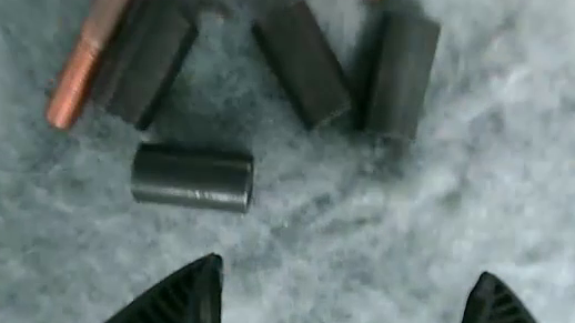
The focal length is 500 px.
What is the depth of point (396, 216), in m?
0.15
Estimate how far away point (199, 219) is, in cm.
15.8
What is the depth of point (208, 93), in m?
0.15
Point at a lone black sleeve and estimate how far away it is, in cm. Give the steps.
Pixel: (193, 178)
Edge pixels: (131, 169), (252, 182)
Apparent size = sqrt((252 - 131)^2 + (182 - 169)^2) = 122 px
Real size ≈ 3.5 cm
Depth = focal length * real size / apparent size = 500 * 3.5 / 122 = 14.3 cm
